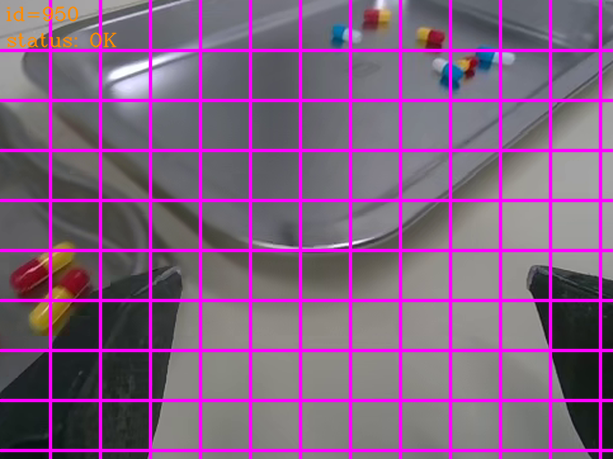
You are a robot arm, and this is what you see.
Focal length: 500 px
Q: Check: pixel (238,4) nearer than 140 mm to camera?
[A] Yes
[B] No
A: B
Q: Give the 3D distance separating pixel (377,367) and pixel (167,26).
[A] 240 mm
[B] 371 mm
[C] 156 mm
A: A
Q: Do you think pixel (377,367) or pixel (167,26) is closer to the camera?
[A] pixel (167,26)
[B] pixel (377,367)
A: B
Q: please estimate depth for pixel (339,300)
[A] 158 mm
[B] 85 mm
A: A
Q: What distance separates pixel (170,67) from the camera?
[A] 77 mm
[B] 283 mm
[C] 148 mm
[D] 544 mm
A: B
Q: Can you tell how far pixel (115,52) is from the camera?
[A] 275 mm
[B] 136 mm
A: A
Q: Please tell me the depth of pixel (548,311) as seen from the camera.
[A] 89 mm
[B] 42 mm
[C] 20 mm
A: A
